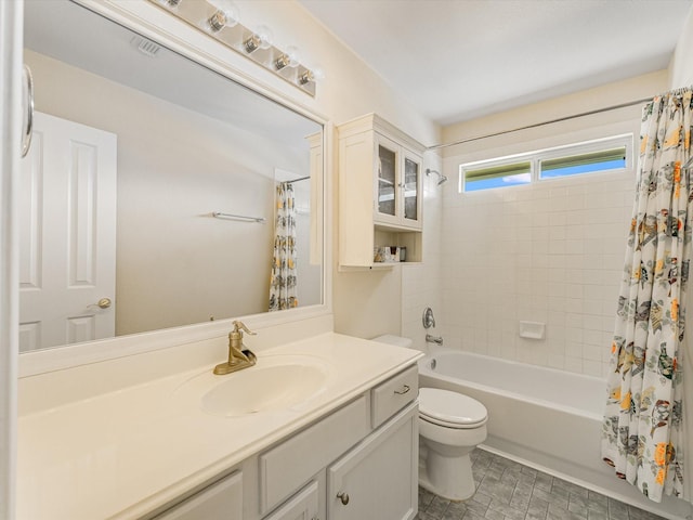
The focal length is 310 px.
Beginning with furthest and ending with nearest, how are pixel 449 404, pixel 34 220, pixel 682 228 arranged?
1. pixel 449 404
2. pixel 682 228
3. pixel 34 220

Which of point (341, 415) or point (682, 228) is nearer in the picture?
point (341, 415)

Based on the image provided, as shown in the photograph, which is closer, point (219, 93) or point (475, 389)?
point (219, 93)

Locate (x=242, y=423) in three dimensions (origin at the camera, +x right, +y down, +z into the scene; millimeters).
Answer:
(-254, 396, 764)

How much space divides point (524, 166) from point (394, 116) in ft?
3.97

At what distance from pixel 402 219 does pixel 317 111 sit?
754mm

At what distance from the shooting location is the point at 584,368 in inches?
91.6

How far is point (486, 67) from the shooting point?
2.08m

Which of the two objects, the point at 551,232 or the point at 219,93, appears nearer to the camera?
the point at 219,93

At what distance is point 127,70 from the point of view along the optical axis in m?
0.99

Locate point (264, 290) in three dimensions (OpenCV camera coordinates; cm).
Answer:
(-36, 14, 140)

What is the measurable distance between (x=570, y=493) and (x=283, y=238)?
2.02 metres

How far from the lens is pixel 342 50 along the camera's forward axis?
1827 millimetres

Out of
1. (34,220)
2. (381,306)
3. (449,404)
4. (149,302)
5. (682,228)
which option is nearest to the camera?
(34,220)

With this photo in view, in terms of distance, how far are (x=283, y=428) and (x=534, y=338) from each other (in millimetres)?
2415

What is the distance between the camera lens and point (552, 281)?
245 centimetres

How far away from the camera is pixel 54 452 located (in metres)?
0.65

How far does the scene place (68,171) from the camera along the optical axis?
0.88m

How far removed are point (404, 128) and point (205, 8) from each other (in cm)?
161

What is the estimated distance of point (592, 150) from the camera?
7.73 ft

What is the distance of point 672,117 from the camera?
4.84 feet

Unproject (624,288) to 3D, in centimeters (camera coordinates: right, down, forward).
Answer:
(139, 14, 157)

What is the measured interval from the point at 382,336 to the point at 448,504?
0.93 meters
